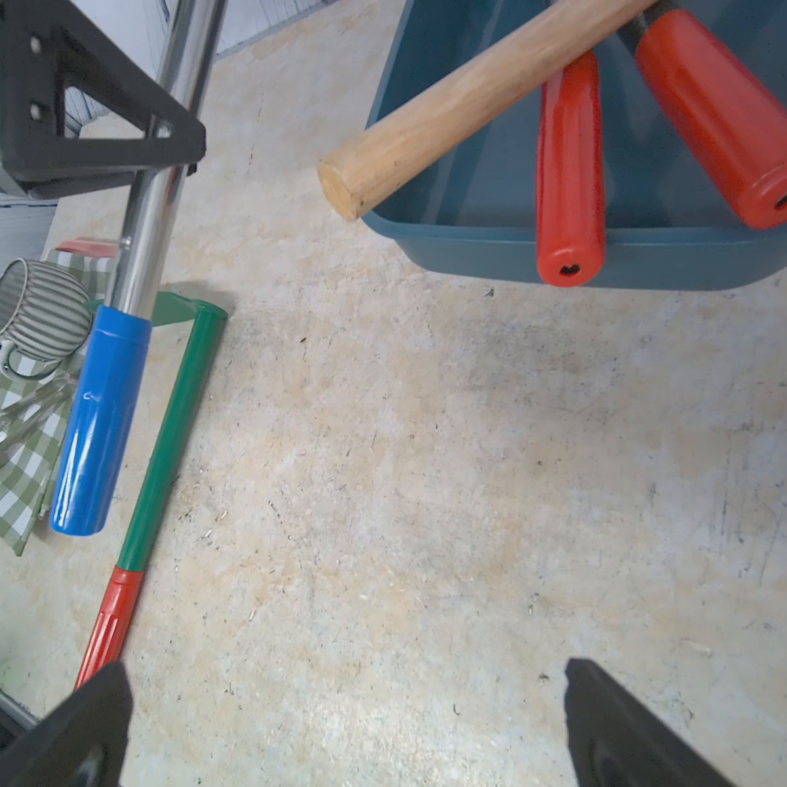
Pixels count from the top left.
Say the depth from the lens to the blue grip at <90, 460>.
The camera is 0.206m from the blue grip at <90, 460>.
